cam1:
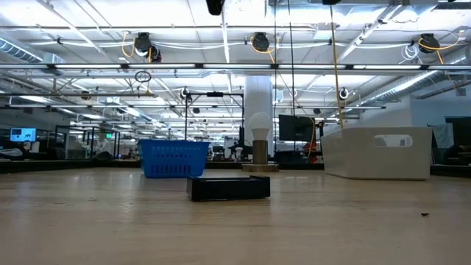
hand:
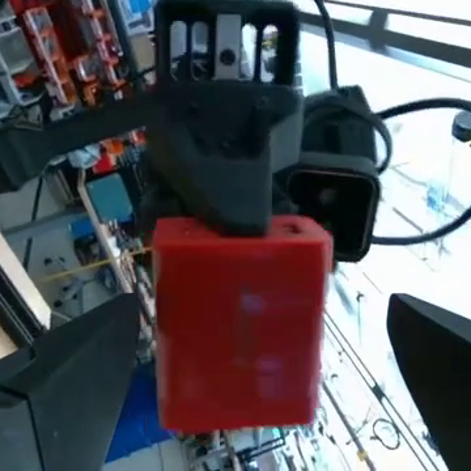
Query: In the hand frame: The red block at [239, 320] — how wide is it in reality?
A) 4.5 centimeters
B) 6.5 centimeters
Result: A) 4.5 centimeters
